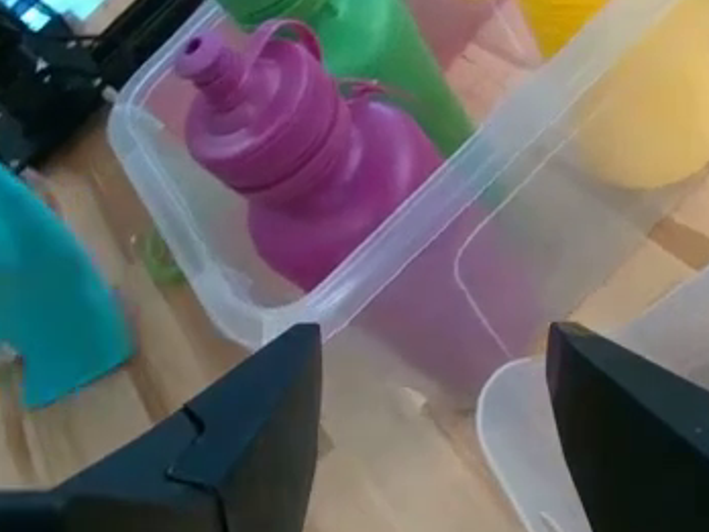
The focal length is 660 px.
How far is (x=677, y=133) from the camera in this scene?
0.859ft

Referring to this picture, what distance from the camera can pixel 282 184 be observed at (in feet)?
0.642

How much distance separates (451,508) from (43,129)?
526 mm

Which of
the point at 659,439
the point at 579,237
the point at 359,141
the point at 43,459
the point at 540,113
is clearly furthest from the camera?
the point at 43,459

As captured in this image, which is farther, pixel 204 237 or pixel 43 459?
pixel 43 459

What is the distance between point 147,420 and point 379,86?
0.894 ft

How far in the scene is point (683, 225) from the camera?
0.979ft

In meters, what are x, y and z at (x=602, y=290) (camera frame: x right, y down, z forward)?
(0.116, 0.011, 0.305)

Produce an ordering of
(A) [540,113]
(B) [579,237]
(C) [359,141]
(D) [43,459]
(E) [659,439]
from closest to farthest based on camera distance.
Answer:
1. (E) [659,439]
2. (A) [540,113]
3. (C) [359,141]
4. (B) [579,237]
5. (D) [43,459]

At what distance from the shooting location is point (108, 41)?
0.662 metres

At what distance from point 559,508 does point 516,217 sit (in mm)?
99

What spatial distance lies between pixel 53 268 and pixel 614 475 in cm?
39.8

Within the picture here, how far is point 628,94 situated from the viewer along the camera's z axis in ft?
0.728

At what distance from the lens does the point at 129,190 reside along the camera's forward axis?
54.6cm

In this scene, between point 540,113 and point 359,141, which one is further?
point 359,141

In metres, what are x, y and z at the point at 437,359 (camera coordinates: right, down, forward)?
(0.033, 0.037, 0.263)

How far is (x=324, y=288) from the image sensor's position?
0.188 m

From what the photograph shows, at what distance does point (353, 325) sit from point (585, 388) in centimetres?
13.5

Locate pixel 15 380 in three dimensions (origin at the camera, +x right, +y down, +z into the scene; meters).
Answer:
(-0.250, 0.084, 0.500)

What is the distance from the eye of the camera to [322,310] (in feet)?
0.609

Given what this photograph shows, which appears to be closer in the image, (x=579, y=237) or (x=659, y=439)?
(x=659, y=439)

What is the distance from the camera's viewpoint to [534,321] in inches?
11.41

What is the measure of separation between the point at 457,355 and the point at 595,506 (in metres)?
0.180
